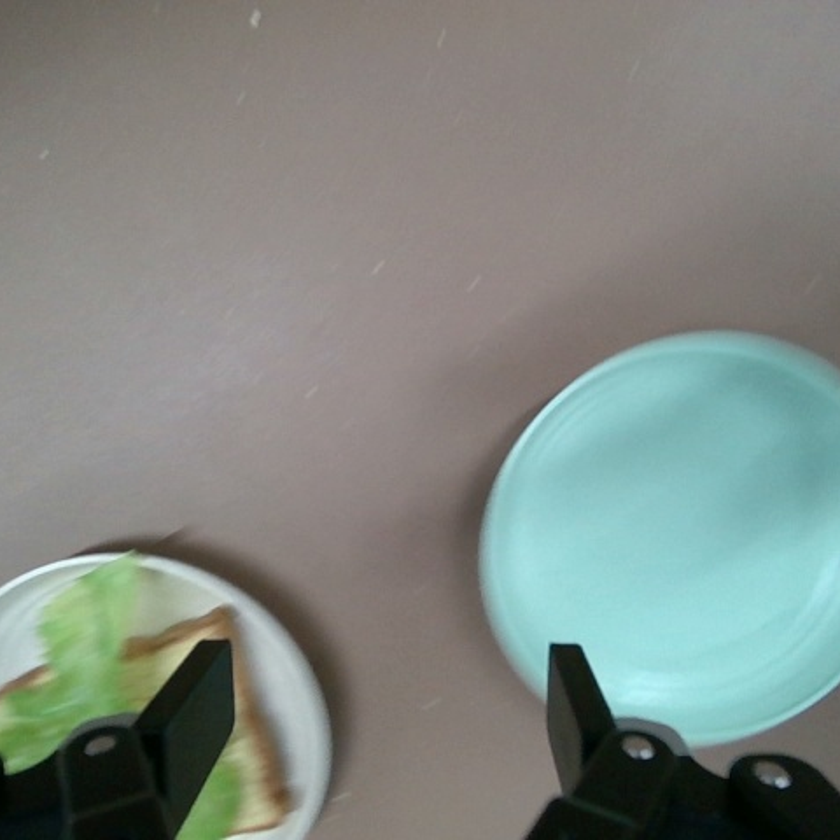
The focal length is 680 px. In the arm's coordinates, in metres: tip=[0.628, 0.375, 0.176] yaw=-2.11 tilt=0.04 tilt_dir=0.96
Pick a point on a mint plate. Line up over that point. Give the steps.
Mint plate: at (699, 534)
Where the gripper would land: (430, 501)
Error right in the picture ≈ 0.134 m
Error up in the picture ≈ -0.017 m
Picture right, in the arm's axes = (cos(yaw), sin(yaw)) = (cos(-2.11), sin(-2.11)) = (-0.513, -0.858)
Picture up, in the arm's axes = (-sin(yaw), cos(yaw)) = (0.858, -0.513)
Move = error right * picture right + error up * picture up = 0.134 * (-0.513, -0.858) + (-0.017) * (0.858, -0.513) = (-0.083, -0.106) m
Goal = tip + move = (0.628, 0.375) + (-0.083, -0.106) = (0.545, 0.269) m
Length of the move = sqrt((-0.083)^2 + (-0.106)^2) = 0.135 m
Already lined up (within 0.02 m)? 0.135 >= 0.02, so no
